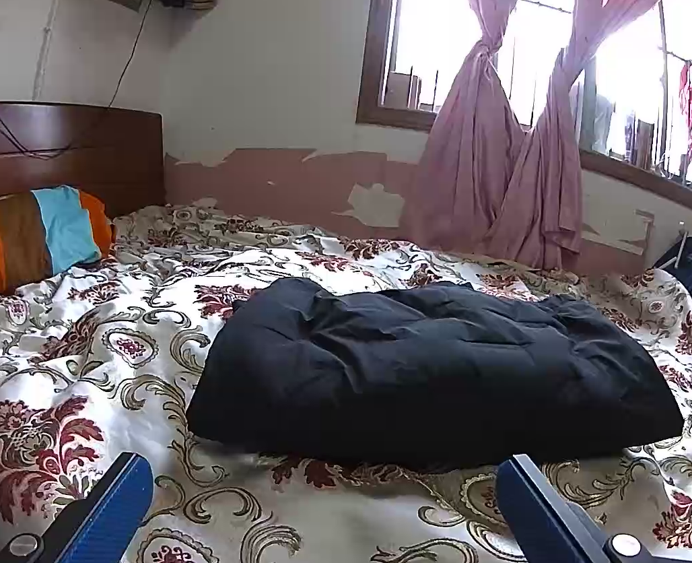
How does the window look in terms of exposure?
The window is overexposed, with bright white daylight coming through it.
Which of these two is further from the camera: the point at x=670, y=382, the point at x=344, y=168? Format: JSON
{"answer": "point at x=344, y=168"}
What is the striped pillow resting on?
The striped pillow is on the bed with the floral cover.
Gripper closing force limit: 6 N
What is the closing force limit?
The gripper closing force limit is 6 N.
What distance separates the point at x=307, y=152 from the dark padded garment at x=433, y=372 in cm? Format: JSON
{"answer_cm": 141}
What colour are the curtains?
Dusty pink
